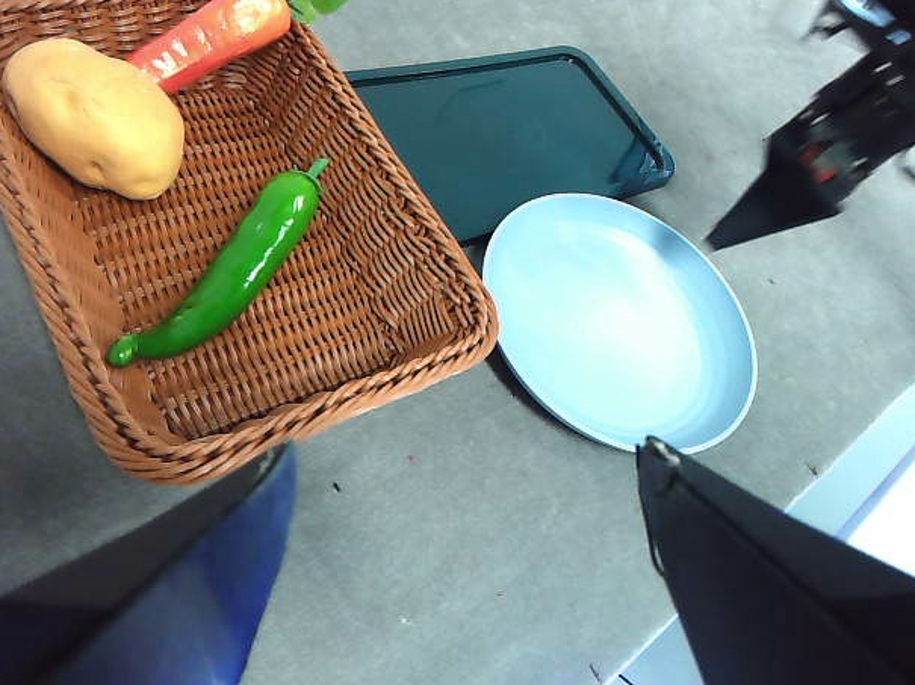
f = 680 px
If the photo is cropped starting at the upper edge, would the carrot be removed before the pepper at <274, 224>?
Yes.
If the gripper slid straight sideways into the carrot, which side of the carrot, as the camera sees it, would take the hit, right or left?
Right.
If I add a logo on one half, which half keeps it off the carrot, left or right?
Right.
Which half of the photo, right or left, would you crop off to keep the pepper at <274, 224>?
Right.
